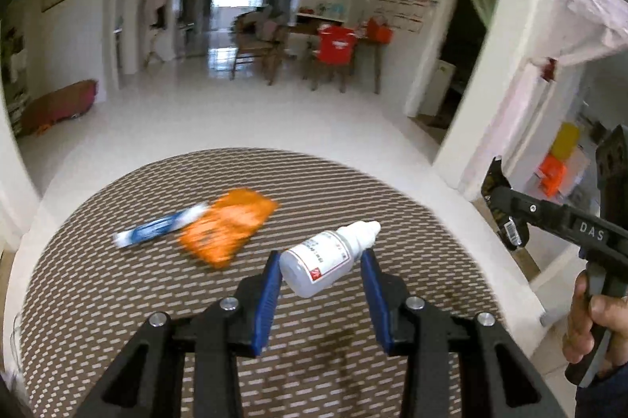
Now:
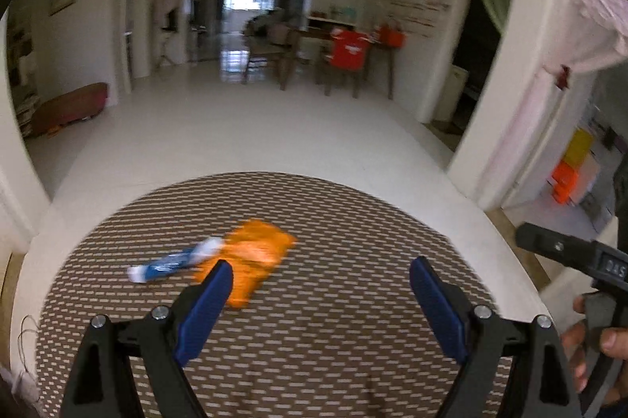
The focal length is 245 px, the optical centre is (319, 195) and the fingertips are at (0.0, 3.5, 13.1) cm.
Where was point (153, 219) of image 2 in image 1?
[142, 190]
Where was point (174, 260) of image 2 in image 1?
[159, 225]
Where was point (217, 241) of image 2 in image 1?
[202, 207]
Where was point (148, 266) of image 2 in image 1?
[134, 232]
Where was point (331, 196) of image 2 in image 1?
[315, 168]
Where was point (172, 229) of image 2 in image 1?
[160, 198]
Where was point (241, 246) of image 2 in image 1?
[225, 211]
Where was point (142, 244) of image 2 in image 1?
[129, 213]
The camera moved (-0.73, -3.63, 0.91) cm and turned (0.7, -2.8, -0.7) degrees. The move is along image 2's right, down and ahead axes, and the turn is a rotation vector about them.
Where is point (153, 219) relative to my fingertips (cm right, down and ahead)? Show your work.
In image 1: (142, 190)
Lens distortion: too large to triangulate
Depth ≈ 25.9 cm
Right of the camera ≈ -21.1 cm
Down from the camera ≈ 3.0 cm
From the fingertips = (right, down, depth) - fingertips = (-21.1, 3.0, 25.9) - (0.0, 3.5, 13.1) = (-21.1, -0.5, 12.8) cm
Between the fingers? no
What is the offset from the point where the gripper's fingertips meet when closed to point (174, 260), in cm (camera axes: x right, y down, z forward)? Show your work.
In image 1: (159, 225)
Lens distortion: too large to triangulate
Depth ≈ 22.4 cm
Right of the camera ≈ -15.7 cm
Down from the camera ≈ 7.0 cm
From the fingertips = (right, down, depth) - fingertips = (-15.7, 7.0, 22.4) - (0.0, 3.5, 13.1) = (-15.7, 3.5, 9.3) cm
Between the fingers? no
